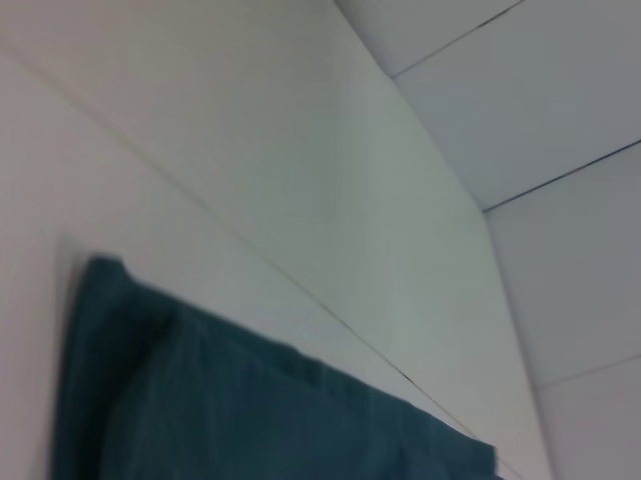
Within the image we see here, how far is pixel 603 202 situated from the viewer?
1093mm

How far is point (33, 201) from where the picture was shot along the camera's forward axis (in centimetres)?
27.6

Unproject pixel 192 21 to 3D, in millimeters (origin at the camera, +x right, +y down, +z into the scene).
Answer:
(-96, -176, 483)

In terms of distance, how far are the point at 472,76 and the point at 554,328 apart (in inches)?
17.39

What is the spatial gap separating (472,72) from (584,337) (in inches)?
18.35

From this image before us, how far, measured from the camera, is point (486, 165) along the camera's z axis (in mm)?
1142

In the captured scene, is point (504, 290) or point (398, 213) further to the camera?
point (504, 290)

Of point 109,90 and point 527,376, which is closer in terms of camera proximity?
point 109,90

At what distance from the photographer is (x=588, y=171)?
3.724 ft

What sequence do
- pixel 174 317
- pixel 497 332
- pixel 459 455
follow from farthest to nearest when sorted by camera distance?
pixel 497 332
pixel 459 455
pixel 174 317

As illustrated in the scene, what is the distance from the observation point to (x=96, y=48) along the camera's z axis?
0.363 meters

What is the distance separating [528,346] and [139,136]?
861mm

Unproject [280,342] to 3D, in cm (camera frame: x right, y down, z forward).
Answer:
(-2.2, 6.5, 40.2)

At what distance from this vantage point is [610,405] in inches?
36.22

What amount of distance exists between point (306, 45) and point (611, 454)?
708 millimetres

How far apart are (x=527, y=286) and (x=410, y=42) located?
481mm

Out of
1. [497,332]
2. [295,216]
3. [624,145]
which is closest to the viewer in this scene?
[295,216]

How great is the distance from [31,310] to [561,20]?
89.6 centimetres

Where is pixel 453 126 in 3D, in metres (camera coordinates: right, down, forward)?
(0.242, -0.207, 1.070)

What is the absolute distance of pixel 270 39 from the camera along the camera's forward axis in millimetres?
615

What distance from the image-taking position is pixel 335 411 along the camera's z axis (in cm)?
42.4

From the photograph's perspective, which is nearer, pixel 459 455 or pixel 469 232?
pixel 459 455

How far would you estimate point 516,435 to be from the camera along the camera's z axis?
0.812 m
